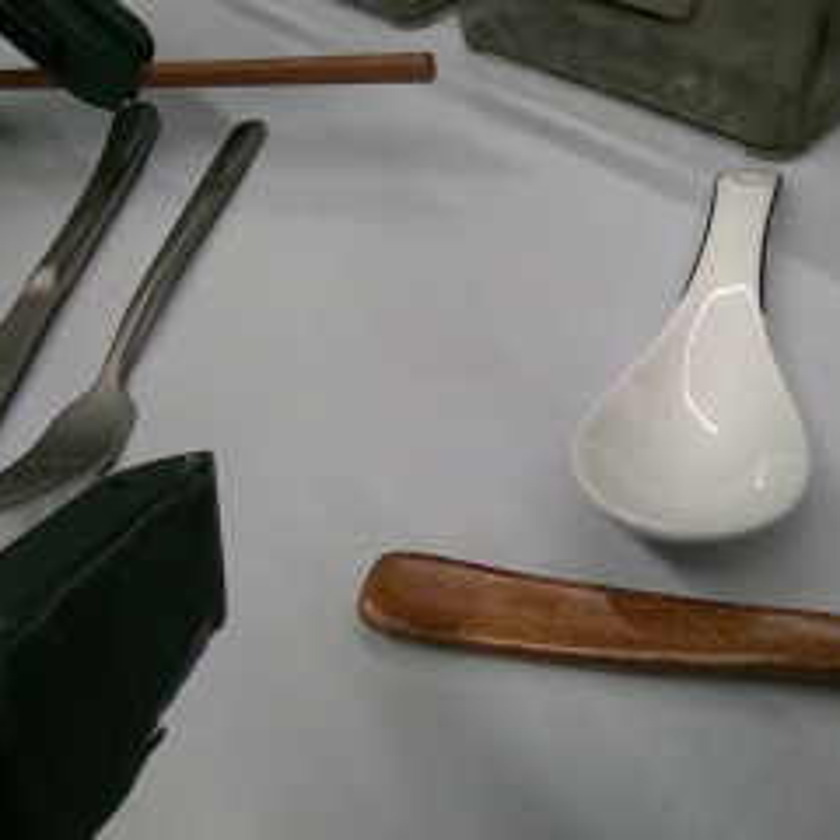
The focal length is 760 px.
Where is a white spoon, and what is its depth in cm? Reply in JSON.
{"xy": [691, 460], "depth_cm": 14.1}
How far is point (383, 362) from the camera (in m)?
0.187
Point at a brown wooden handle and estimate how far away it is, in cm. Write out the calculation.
Location: (449, 603)
Endpoints: (671, 671), (681, 601)
Apparent size = sqrt((681 - 671)^2 + (671 - 601)^2) = 71 px
Real size: about 1.2 cm
Depth = focal length * real size / apparent size = 760 * 1.2 / 71 = 12.8 cm
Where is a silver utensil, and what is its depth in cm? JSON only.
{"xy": [82, 442], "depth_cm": 18.2}
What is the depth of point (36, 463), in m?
0.178
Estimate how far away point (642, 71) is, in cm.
23.2
